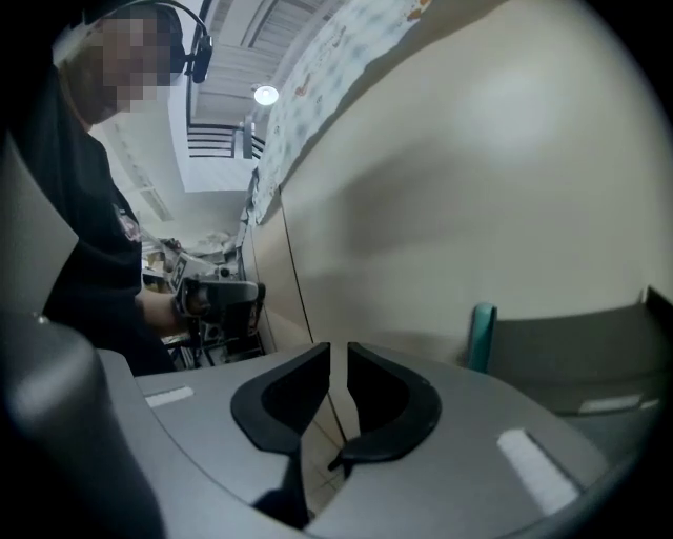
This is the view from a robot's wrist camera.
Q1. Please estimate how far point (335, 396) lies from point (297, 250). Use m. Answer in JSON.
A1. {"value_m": 0.533}

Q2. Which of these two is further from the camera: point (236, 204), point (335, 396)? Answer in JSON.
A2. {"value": "point (236, 204)"}

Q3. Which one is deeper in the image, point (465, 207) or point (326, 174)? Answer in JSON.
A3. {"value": "point (326, 174)"}

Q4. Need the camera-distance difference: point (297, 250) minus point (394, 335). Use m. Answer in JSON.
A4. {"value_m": 0.233}

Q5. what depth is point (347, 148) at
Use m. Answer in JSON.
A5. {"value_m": 0.239}

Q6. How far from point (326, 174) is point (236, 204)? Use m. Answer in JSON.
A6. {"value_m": 2.794}

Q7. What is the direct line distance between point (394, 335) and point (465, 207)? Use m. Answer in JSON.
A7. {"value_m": 0.208}

